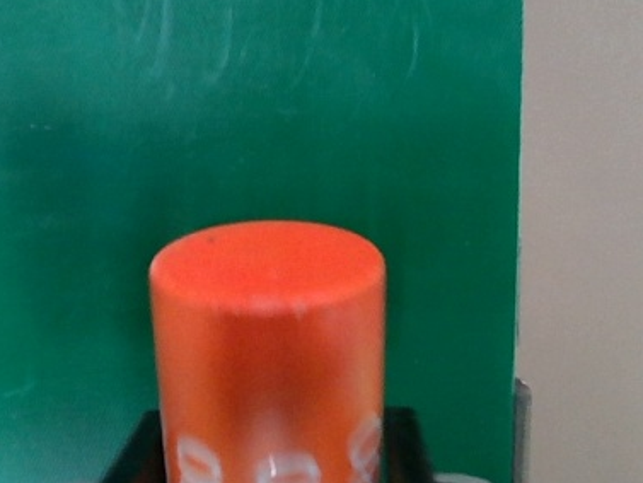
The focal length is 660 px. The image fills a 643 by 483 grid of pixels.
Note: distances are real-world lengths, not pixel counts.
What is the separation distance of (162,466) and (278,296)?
5.5 centimetres

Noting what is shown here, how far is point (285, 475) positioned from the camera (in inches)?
5.12

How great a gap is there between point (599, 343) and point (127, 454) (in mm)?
215

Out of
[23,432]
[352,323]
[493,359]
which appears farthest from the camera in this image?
[493,359]

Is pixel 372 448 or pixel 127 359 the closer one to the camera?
pixel 372 448

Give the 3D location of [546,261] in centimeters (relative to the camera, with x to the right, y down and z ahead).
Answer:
(9.3, 0.8, 27.3)

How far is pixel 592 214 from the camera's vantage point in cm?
27.4

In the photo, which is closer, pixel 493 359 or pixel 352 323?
pixel 352 323

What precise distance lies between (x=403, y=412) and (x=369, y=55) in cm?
8.7

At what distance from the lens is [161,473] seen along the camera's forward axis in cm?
14.5

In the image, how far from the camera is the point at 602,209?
0.275m

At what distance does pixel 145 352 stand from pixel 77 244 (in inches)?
1.28

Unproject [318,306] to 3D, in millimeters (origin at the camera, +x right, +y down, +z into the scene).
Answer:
(-1, 12, 124)

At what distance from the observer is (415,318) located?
0.182m

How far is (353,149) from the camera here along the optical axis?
6.68 inches

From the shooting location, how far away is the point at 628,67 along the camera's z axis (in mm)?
268

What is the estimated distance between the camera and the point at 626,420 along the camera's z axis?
0.964 ft

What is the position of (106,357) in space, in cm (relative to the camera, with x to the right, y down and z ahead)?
(-5.4, 2.9, 16.8)

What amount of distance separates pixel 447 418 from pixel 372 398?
0.059 m

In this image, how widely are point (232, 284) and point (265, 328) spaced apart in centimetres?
1.1

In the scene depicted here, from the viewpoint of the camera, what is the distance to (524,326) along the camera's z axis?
27.5 centimetres

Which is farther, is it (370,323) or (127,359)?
(127,359)

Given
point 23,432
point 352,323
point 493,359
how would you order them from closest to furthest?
point 352,323
point 23,432
point 493,359
